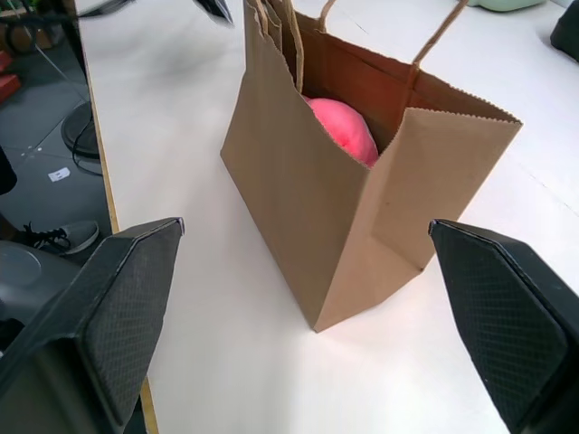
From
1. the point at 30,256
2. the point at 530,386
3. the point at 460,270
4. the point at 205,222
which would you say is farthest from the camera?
the point at 30,256

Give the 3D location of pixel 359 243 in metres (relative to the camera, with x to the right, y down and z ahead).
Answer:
(0.038, 0.014, 0.183)

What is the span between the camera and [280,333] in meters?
0.226

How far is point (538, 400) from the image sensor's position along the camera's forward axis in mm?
60

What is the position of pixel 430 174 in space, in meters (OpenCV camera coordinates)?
(0.067, -0.019, 0.166)

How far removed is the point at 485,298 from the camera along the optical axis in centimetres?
7.4

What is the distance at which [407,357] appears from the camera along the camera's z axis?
21.5cm

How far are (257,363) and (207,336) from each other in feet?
0.118

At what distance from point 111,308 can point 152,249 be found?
0.066 ft

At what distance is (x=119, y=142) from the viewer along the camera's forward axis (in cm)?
34.9

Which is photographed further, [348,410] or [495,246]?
[348,410]

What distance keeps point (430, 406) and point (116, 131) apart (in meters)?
0.354

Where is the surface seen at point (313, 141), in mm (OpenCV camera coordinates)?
(13, -35, 170)

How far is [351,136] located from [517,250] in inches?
6.14

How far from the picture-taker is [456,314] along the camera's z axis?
0.282ft

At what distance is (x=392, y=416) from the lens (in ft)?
0.642

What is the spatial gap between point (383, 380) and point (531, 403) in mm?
161

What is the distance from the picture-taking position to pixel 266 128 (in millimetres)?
226

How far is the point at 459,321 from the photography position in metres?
0.084

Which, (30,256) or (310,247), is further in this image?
(30,256)

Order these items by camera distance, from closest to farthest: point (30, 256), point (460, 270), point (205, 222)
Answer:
point (460, 270), point (205, 222), point (30, 256)

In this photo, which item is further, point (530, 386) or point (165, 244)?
point (165, 244)
